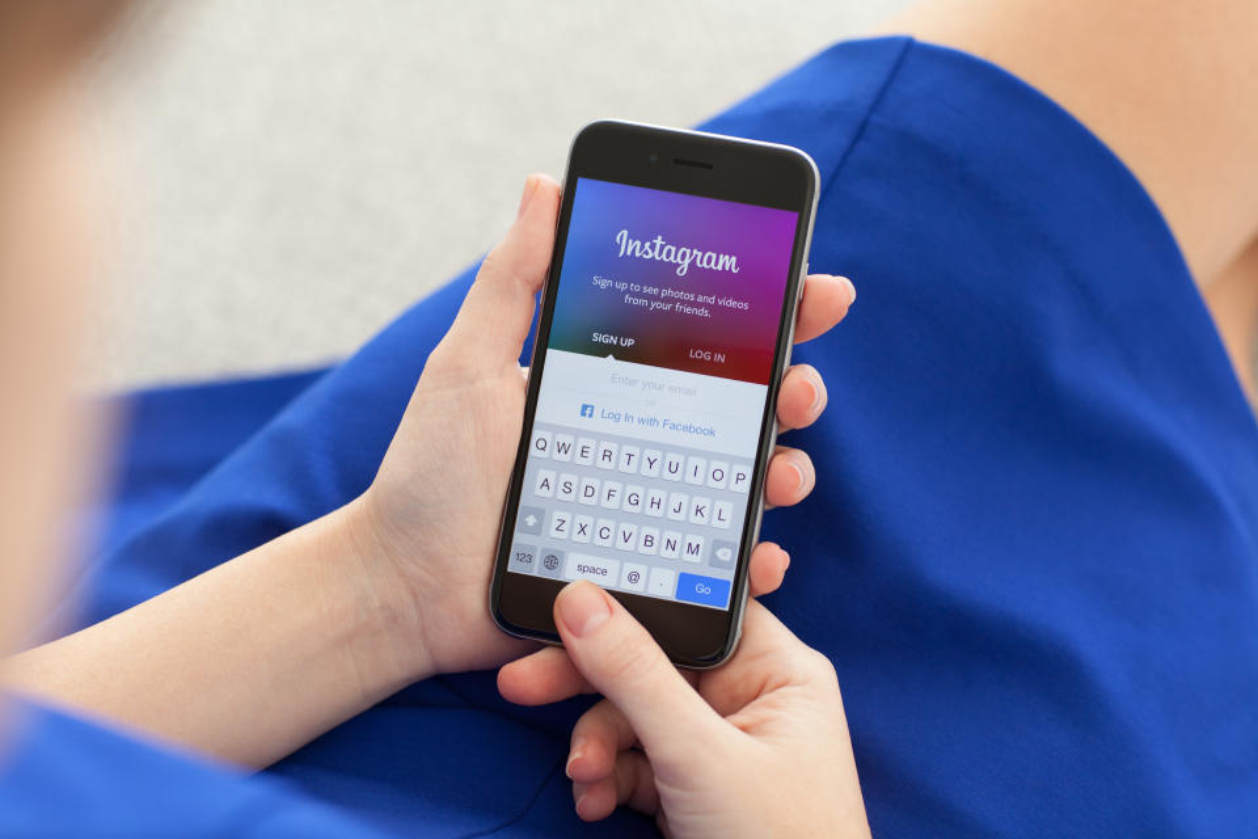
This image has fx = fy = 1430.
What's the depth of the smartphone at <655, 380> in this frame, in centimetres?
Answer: ~37.0 cm.
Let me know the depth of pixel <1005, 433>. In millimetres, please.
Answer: ~400 mm.
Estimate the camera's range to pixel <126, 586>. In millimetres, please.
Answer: ~392 mm.
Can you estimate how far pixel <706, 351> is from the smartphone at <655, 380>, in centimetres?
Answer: ~1.5 cm.
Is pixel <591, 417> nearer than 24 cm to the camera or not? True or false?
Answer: False.
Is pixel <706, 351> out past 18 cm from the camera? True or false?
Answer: True.
